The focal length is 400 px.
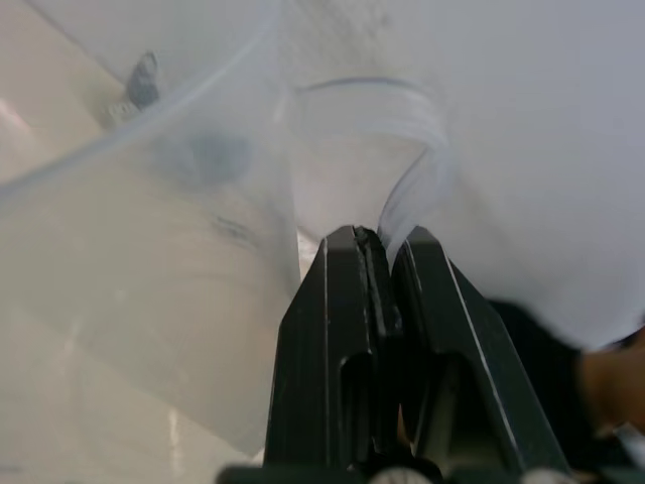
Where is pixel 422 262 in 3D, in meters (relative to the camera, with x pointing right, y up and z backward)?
(0.017, -0.004, -0.068)

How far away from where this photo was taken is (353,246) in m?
0.074

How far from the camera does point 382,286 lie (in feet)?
0.224

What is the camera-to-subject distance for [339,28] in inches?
18.13

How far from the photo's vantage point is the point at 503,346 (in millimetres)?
63

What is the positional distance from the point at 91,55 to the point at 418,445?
60.9 cm

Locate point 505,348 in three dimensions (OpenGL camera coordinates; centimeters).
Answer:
(2.9, -1.8, -6.3)

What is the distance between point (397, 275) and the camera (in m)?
0.070

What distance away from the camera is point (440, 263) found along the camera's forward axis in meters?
0.069

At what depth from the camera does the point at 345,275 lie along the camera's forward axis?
0.067 meters

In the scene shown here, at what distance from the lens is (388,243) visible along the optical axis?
0.076 metres

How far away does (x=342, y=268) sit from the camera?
69 millimetres

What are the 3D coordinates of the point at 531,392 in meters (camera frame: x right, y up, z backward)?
(0.034, -0.025, -0.064)
